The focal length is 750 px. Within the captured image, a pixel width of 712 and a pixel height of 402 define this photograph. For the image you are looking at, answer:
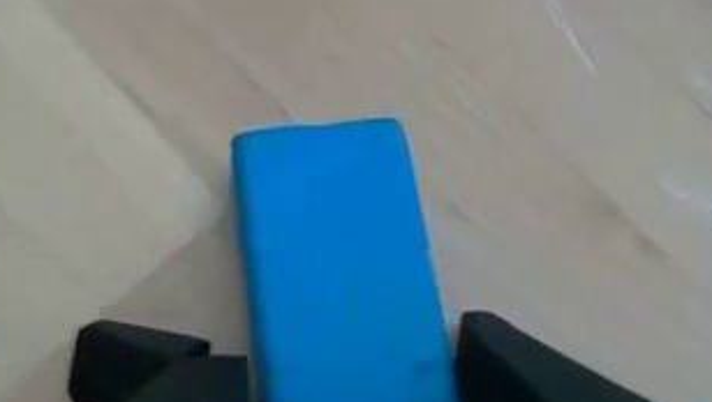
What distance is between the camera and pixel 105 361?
0.09m

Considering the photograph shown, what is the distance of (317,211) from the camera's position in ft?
0.31

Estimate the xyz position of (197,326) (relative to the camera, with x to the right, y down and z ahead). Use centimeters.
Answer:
(-2.1, 1.6, 9.7)

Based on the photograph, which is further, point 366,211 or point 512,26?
point 512,26

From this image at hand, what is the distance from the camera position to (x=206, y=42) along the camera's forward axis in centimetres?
11.0

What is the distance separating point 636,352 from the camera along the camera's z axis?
0.340 feet

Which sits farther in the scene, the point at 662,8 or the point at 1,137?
the point at 662,8

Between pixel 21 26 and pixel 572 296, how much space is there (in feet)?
0.28

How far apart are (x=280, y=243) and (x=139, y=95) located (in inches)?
1.28

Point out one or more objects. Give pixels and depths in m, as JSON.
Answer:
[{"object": "long blue block", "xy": [338, 350], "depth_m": 0.088}]

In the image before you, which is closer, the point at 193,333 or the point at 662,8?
the point at 193,333

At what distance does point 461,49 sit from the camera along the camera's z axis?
11.5 cm

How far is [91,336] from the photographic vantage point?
93mm

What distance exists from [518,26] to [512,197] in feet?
0.09

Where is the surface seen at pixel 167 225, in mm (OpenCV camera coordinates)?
(-26, 3, 100)

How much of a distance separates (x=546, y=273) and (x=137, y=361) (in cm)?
5.6

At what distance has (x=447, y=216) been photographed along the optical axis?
106 mm

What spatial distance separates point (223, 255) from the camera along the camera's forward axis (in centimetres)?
10.0
